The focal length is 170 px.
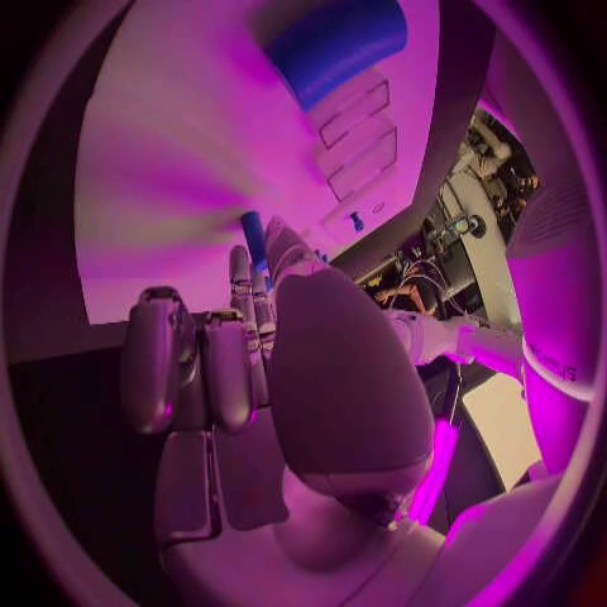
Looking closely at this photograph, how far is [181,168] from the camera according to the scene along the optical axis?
7.3 cm

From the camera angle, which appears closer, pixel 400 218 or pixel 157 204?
pixel 157 204

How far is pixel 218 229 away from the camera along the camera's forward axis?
0.131 m

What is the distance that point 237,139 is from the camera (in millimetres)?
79

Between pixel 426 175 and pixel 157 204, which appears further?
pixel 426 175

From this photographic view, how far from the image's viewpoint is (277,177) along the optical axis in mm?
120

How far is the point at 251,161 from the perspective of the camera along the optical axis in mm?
97

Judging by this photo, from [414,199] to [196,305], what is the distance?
422 mm

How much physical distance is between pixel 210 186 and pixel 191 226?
3.4cm

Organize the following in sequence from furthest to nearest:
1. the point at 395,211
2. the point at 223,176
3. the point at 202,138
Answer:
the point at 395,211 → the point at 223,176 → the point at 202,138

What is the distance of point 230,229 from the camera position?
14.0 centimetres

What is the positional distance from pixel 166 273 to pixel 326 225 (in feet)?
0.643

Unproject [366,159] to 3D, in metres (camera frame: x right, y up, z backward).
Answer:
(0.057, 0.097, -0.118)

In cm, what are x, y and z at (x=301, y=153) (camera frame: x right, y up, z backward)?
(0.2, 9.0, -11.0)

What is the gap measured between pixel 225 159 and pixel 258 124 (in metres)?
0.027

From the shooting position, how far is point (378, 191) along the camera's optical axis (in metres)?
0.192

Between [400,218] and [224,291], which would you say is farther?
[400,218]

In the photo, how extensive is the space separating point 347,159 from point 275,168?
0.188 feet

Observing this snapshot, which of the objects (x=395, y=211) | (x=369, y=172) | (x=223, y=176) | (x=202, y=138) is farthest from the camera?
(x=395, y=211)

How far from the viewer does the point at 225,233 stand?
0.140 metres

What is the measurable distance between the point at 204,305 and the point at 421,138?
1.143ft

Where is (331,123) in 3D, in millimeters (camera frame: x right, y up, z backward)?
(21, 94, -86)

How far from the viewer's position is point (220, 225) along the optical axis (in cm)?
12.9
